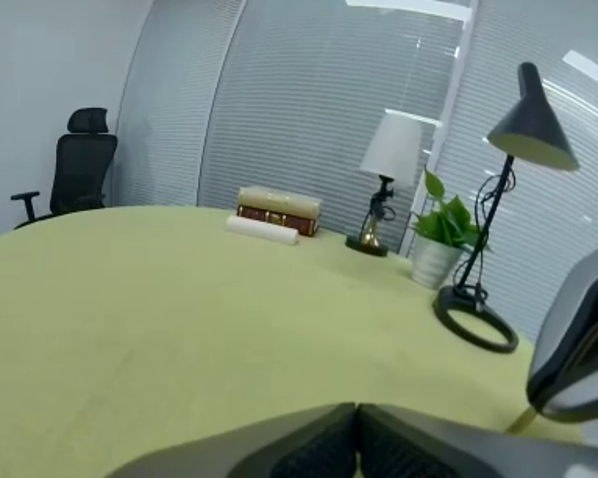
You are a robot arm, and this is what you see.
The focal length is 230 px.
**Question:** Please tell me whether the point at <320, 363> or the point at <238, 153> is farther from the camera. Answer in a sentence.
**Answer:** It's the point at <238, 153>.

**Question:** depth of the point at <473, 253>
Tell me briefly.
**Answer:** Maybe 37 centimetres.

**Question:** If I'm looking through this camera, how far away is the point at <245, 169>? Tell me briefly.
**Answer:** Roughly 116 centimetres.

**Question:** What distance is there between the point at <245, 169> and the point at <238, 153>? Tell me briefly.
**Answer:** Looks like 9 centimetres.

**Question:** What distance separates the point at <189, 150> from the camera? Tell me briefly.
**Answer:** Around 133 centimetres.

